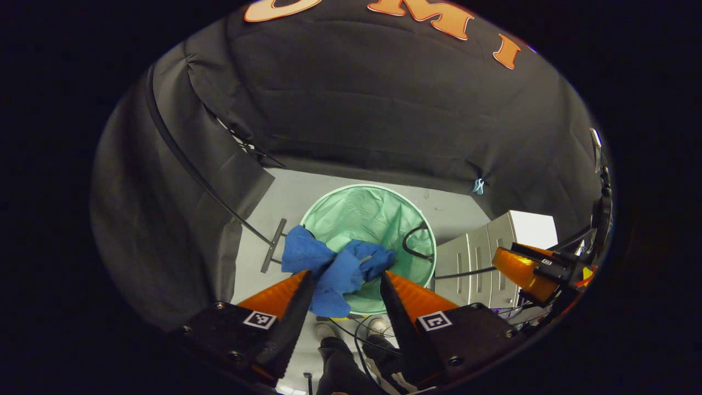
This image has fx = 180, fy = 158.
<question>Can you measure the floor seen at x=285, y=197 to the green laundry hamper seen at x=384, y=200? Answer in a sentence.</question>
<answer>It comes to 61.3 centimetres.</answer>
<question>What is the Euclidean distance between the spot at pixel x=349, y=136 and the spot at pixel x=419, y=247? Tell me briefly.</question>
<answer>Around 61.0 centimetres, point to point.</answer>
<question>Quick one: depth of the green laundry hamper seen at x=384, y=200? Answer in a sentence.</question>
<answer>The depth is 50.4 centimetres.</answer>
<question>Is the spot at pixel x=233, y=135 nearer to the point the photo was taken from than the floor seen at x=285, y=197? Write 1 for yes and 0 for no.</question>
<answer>1</answer>
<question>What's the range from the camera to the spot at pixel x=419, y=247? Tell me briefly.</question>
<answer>About 44.3 centimetres from the camera.</answer>
